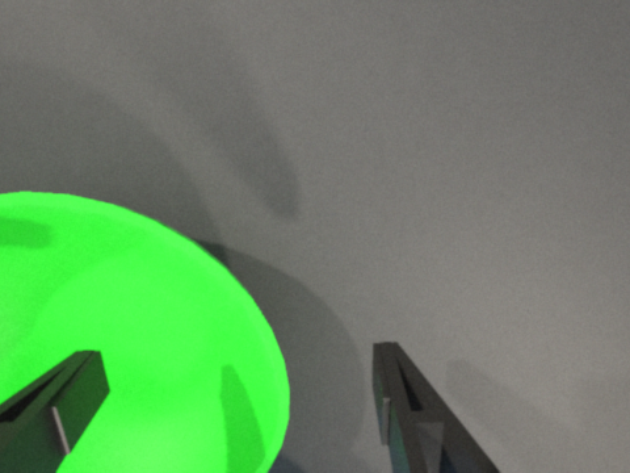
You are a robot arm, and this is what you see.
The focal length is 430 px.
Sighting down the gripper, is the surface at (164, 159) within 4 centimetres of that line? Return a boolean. false
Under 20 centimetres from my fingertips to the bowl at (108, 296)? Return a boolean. true
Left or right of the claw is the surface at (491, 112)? right
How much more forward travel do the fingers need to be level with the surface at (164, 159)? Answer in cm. 4.3 centimetres
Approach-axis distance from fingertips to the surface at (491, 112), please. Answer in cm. 4.0 centimetres
